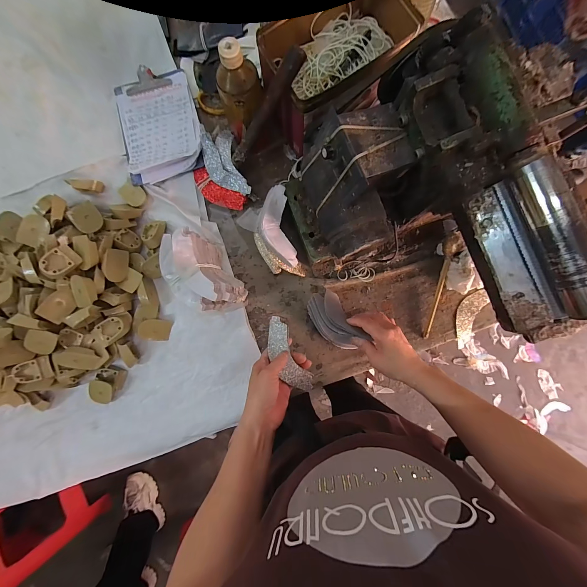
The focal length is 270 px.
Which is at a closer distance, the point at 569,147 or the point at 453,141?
the point at 453,141

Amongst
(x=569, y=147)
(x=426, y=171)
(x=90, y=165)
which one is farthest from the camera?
(x=569, y=147)

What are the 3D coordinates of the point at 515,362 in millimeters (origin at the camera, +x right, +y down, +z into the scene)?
(998, 312, 1201)

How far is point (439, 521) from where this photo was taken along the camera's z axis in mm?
180

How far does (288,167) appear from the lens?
1.755ft

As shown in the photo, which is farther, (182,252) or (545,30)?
(545,30)

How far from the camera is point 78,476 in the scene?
1.681 feet

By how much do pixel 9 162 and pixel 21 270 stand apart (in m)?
0.287

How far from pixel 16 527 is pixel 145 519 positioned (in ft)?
1.651

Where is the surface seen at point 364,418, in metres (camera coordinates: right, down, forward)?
(0.110, 0.194, 0.415)

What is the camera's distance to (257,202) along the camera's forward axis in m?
0.513

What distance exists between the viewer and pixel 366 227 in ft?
1.177

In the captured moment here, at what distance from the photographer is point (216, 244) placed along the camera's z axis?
0.522 m

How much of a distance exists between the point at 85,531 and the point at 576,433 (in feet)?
7.645

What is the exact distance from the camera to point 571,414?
3.965ft

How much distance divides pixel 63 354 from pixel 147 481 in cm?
101.2

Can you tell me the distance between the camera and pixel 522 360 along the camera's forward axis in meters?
1.201

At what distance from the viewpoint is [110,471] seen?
1.667ft

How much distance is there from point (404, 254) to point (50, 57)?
837 mm

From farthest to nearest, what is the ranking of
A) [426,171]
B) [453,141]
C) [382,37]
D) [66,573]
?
[66,573] → [382,37] → [426,171] → [453,141]

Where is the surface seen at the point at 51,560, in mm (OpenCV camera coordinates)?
(-1082, 1198, 1195)

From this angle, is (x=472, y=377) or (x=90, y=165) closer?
(x=90, y=165)

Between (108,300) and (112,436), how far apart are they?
0.264m
